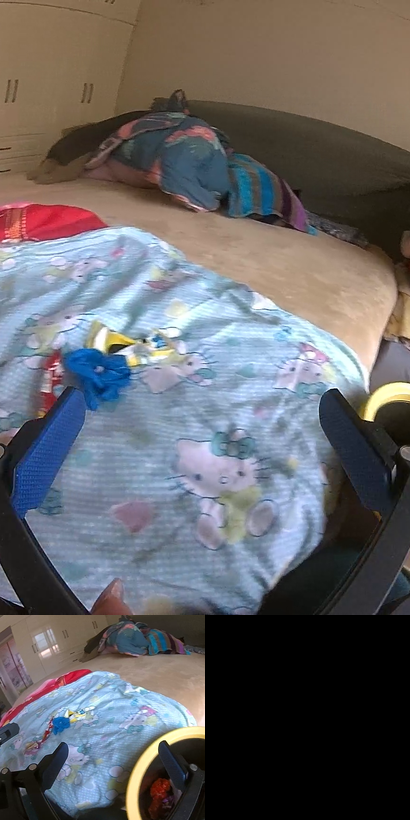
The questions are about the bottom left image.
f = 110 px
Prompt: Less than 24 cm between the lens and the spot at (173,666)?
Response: No

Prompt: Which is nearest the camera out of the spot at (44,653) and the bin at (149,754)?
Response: bin at (149,754)

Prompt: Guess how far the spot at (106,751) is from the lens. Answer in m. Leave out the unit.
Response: 0.258

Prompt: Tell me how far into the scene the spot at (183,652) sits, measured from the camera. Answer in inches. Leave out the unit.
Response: 27.2

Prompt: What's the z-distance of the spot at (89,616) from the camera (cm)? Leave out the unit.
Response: 204.3

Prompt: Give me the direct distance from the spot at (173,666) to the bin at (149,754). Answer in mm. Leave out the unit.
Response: 631

